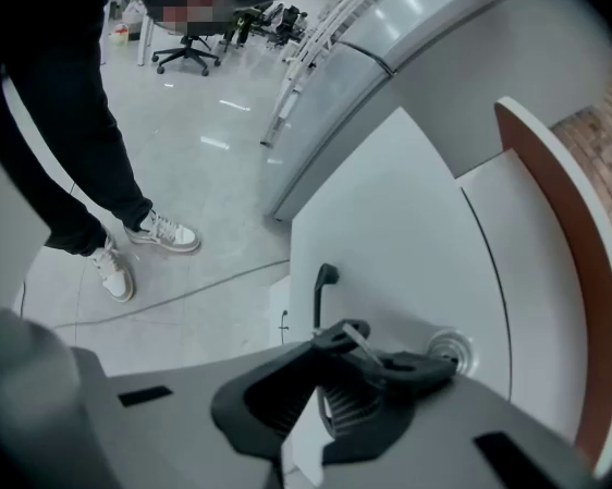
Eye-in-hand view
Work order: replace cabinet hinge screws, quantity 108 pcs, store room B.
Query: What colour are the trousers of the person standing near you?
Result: Black
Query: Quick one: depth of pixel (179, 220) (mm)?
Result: ~538 millimeters.
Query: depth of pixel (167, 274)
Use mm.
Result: ~455 millimeters.
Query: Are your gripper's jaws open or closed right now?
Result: Mostly closed
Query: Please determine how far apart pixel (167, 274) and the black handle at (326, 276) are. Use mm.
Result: ~587 millimeters.
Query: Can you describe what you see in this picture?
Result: Black gripper jaws are in front of a white cabinet with a black handle, while a person in dark trousers stands on a shiny pale floor with an office chair in the background.
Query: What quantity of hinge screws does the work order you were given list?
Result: 108 pcs
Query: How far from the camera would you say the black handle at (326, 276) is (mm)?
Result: ~113 millimeters.
